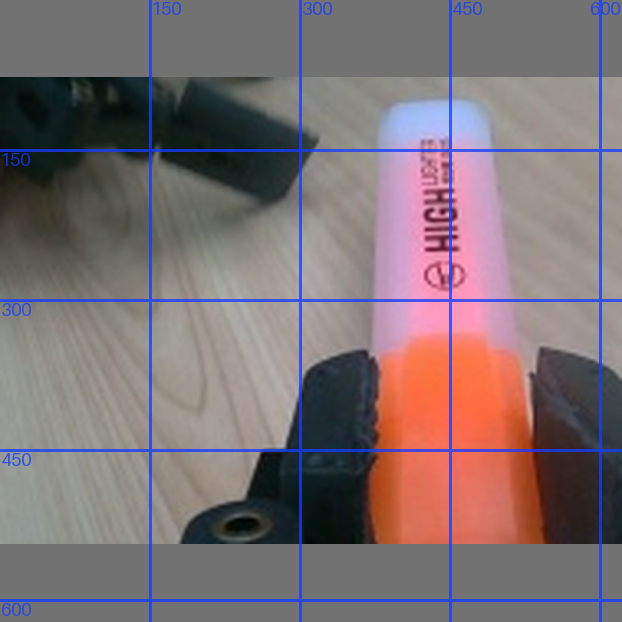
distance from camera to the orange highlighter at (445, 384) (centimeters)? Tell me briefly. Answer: From the lens, the orange highlighter at (445, 384) is about 9.6 cm away.
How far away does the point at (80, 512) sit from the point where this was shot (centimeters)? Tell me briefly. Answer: The distance from the camera to the point at (80, 512) is 16.5 cm.
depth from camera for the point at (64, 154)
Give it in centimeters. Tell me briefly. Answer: The estimated depth of the point at (64, 154) from the camera is 18.5 cm.
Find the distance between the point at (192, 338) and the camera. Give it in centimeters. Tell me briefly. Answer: In this image, the depth of the point at (192, 338) is roughly 19.5 cm.
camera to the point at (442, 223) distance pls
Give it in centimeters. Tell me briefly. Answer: The point at (442, 223) has a depth from the camera of 13.2 cm.
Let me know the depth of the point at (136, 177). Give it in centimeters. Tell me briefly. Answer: The distance from the camera to the point at (136, 177) is 25.3 cm.
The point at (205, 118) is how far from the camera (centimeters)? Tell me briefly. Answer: Seen from the camera, the point at (205, 118) lies at a depth of 20.0 cm.
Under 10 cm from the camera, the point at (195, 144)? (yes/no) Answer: no
